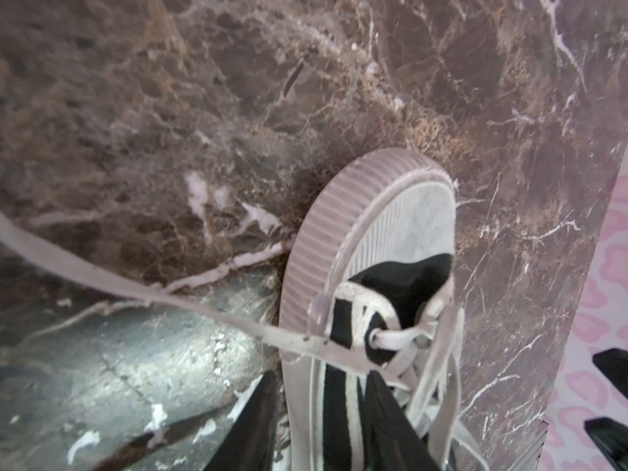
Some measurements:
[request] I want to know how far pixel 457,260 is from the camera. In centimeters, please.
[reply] 22
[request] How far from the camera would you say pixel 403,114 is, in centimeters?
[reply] 15
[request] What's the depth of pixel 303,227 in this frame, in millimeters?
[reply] 122
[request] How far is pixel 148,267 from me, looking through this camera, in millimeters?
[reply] 103
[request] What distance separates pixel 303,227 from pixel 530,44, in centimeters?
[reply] 25
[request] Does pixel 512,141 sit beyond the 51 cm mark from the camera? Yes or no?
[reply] No.
